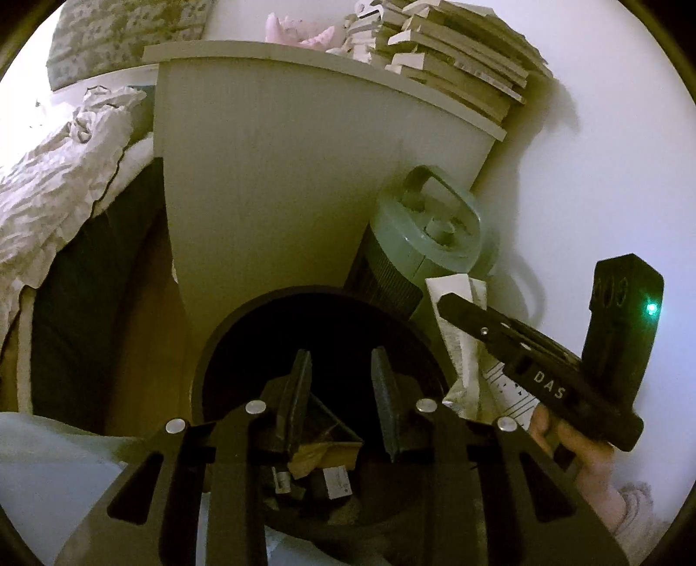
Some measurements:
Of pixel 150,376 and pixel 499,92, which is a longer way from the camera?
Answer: pixel 150,376
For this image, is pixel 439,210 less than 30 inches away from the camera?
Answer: yes
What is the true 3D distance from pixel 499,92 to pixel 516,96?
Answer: about 1.3 inches
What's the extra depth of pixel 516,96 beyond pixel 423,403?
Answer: about 8.5 inches
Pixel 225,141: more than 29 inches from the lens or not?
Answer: no
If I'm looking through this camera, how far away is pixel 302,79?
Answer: about 10.8 inches
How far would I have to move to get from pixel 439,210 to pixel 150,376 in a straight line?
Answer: about 31.0 inches
